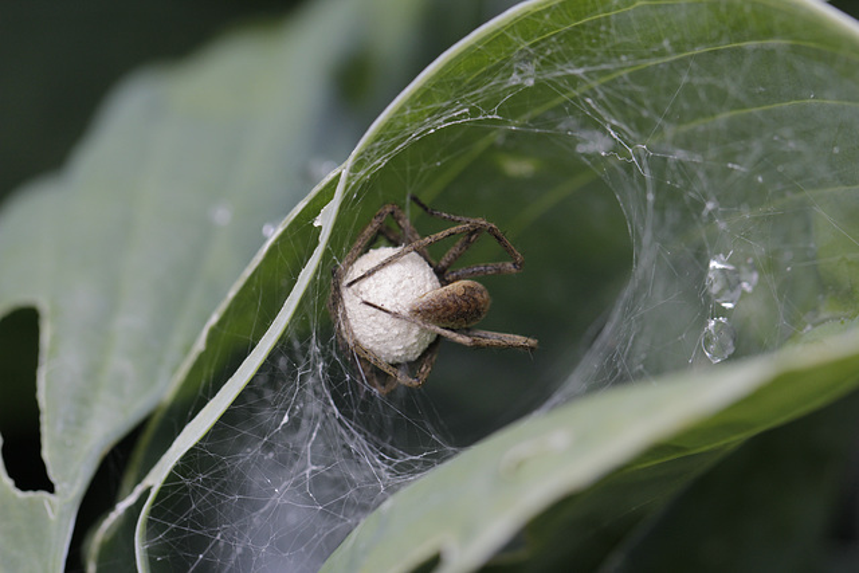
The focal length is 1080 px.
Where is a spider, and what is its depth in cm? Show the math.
Pixel: (415, 298)
Opposite edges: (342, 344), (503, 236)
Size in pixels = √((503 - 342)² + (344 - 236)²) = 194 px
True size ≈ 2.0 cm
Distance = focal length · true size / size in pixels = 1080 · 2.0 / 194 = 11.1 cm
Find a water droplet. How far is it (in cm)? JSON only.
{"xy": [724, 282], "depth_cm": 10.7}
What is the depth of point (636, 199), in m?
0.114
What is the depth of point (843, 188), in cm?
9.2
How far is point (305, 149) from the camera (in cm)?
12.2
